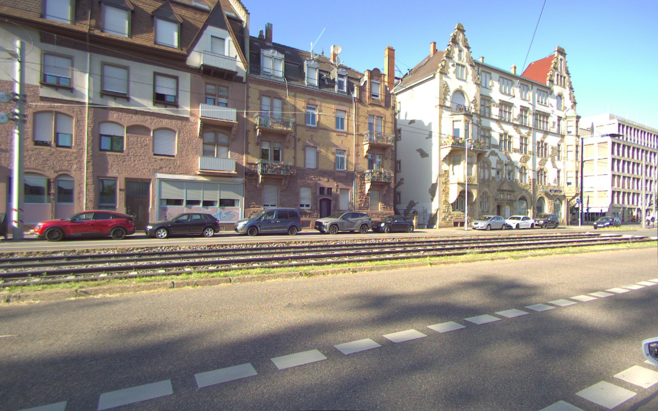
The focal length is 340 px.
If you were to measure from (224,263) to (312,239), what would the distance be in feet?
21.3

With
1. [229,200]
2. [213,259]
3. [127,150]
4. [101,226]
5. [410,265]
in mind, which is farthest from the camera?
[229,200]

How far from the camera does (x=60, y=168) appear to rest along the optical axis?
806 inches

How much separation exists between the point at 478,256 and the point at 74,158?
76.3ft

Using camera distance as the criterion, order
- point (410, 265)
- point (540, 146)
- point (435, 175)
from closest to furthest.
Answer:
point (410, 265)
point (435, 175)
point (540, 146)

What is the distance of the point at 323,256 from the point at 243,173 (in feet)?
53.1

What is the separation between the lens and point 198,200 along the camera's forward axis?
24.4m

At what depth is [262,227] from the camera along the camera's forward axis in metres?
21.8

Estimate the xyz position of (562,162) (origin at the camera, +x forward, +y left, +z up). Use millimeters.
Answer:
(48857, -33412, 6294)

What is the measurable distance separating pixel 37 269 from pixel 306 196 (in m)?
21.6

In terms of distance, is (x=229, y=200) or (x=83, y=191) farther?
(x=229, y=200)

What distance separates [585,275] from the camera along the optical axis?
25.5 feet

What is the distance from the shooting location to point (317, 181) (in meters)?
29.2

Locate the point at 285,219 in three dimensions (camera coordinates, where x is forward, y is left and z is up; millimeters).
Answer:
(22551, 3040, -724)

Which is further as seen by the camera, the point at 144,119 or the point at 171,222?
the point at 144,119

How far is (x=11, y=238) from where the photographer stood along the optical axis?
16.5m

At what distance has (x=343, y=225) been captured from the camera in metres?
25.0

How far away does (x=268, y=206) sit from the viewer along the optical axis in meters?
27.1

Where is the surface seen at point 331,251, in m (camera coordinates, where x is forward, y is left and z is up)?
(11.93, 0.00, -1.47)

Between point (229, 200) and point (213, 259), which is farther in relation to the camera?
point (229, 200)

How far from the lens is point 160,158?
23082mm

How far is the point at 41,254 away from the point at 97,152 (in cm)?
1324

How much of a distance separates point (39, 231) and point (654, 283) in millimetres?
23009
